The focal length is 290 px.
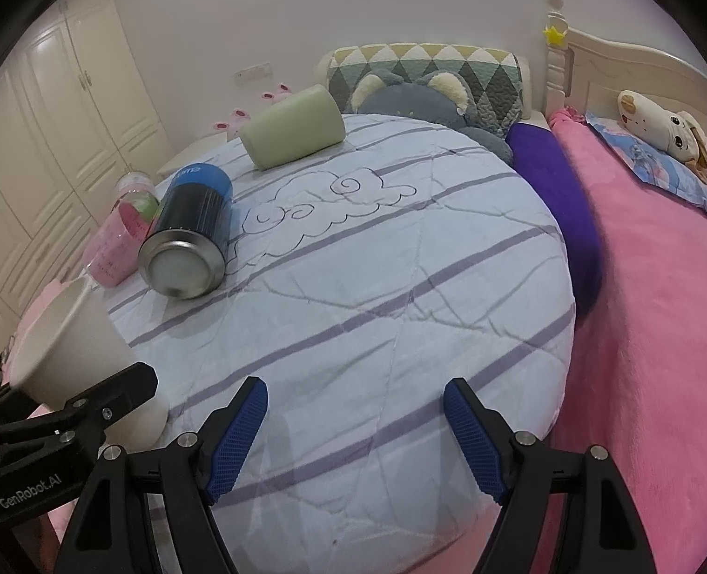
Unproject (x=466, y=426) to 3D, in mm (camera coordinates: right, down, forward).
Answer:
(39, 48, 86)

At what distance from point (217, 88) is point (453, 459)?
1.76 m

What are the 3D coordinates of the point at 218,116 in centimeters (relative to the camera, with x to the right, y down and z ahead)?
(-77.0, -100.2, 131.7)

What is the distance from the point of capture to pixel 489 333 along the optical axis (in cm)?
12.9

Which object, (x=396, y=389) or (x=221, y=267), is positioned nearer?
(x=396, y=389)

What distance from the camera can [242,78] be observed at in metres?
1.08

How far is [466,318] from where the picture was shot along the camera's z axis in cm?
13.7

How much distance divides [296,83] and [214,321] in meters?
1.31

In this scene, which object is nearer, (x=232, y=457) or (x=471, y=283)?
(x=232, y=457)

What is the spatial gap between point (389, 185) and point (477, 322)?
0.14 metres

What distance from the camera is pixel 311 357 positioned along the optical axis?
0.14 m

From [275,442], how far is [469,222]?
0.18 meters

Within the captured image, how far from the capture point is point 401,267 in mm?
166

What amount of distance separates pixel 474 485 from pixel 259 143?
323 millimetres

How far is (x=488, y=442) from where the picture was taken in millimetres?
68

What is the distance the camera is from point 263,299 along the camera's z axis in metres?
0.17

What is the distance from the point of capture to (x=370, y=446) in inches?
4.16

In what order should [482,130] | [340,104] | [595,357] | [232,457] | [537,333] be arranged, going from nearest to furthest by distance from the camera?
1. [232,457]
2. [537,333]
3. [595,357]
4. [482,130]
5. [340,104]

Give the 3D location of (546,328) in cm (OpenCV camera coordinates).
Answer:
(10.2, 2.0, 12.6)

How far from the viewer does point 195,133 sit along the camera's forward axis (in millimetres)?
1465

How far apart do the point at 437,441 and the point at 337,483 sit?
0.04 m

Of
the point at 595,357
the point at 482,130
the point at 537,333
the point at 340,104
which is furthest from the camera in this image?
the point at 340,104

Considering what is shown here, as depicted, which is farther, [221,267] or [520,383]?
[221,267]
